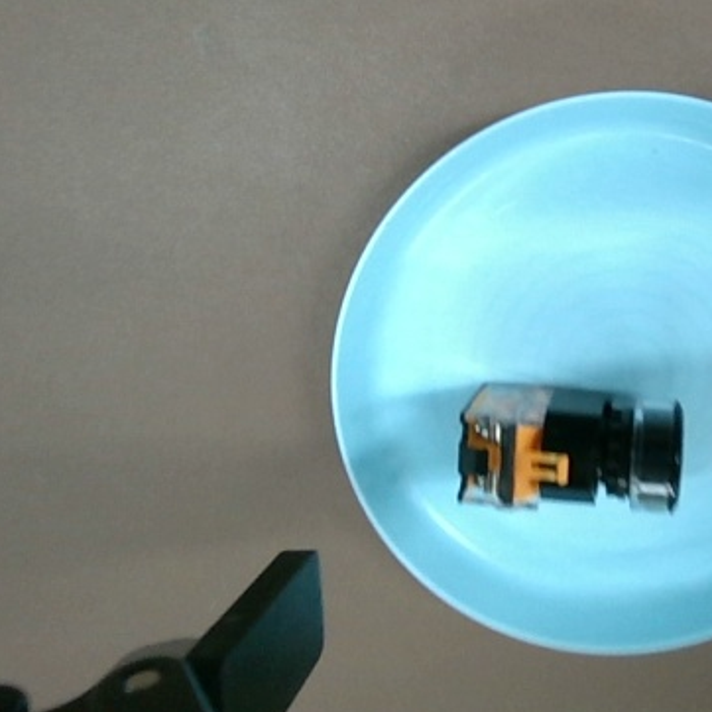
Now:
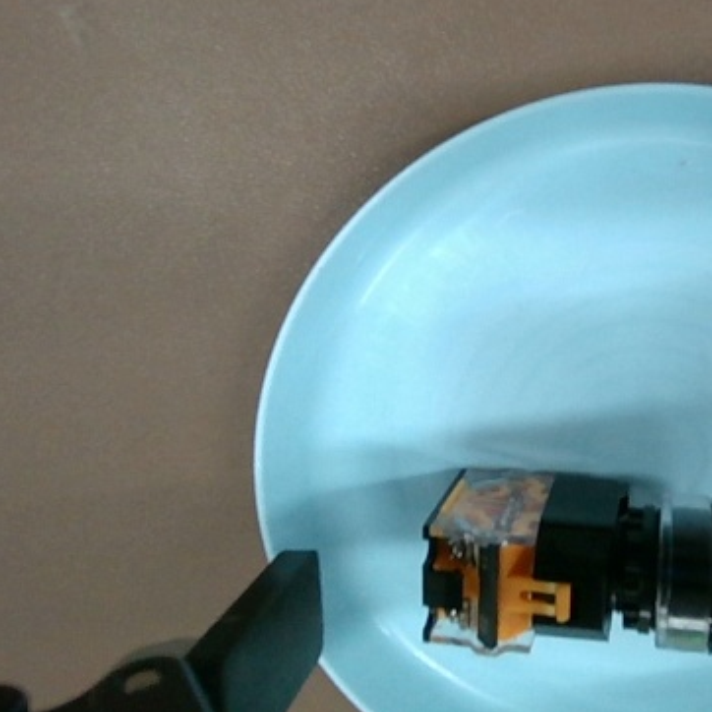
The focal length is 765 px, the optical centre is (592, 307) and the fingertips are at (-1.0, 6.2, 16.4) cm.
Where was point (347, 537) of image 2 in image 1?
[397, 435]
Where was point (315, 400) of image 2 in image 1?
[375, 327]
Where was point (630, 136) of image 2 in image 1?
[616, 130]
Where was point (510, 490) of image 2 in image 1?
[521, 396]
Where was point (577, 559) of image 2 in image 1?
[572, 442]
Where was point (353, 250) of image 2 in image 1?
[407, 214]
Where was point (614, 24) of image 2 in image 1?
[605, 47]
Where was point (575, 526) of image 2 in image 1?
[571, 417]
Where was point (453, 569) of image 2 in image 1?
[481, 447]
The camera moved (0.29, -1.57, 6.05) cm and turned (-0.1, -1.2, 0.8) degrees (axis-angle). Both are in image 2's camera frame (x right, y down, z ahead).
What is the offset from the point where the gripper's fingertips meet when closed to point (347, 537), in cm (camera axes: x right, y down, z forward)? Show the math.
Same point in image 1: (397, 435)
Lens distortion: small
Without the rotation = (397, 435) rotated by (0.1, 1.2, -0.8) degrees = (416, 436)
Parallax in y = 436 - 537 = -101 px
Pixels from centre = 436 - 307 = 129 px
Depth = (focal length * move down - pixels from centre * move ahead) / parallax = (765 * (-1.57) - 129 * 6.05) / (-101) = (-1201.05 - 780.45) / (-101) = -1981.5 / (-101) = 19.6 cm
Right of the camera = (x - centre x) * depth / focal length = (347 - 592) * 19.6 / 765 = -6.3 cm
Down from the camera = (y - centre y) * depth / focal length = (537 - 307) * 19.6 / 765 = 5.9 cm
From the fingertips = (right, down, depth) - fingertips = (-6.3, 5.9, 19.6) - (-1.0, 6.2, 16.4) = (-5.3, -0.3, 3.2) cm
If I closed now, would that point be between the fingertips? no
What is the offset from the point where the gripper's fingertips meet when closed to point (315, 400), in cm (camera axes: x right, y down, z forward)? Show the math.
Same point in image 1: (375, 327)
Lens distortion: small
Without the rotation = (375, 327) rotated by (0.1, 1.2, -0.8) degrees = (393, 328)
Parallax in x = 393 - 315 = 78 px
Pixels from centre = 393 - 592 = -199 px
Depth = (focal length * move right - pixels from centre * move ahead) / parallax = (765 * 0.29 - (-199) * 6.05) / 78 = (221.85 - (-1203.95)) / 78 = 1425.8 / 78 = 18.3 cm
Right of the camera = (x - centre x) * depth / focal length = (315 - 592) * 18.3 / 765 = -6.6 cm
Down from the camera = (y - centre y) * depth / focal length = (400 - 307) * 18.3 / 765 = 2.2 cm
From the fingertips = (right, down, depth) - fingertips = (-6.6, 2.2, 18.3) - (-1.0, 6.2, 16.4) = (-5.6, -4.0, 1.9) cm
If I closed now, would that point be between the fingertips? no
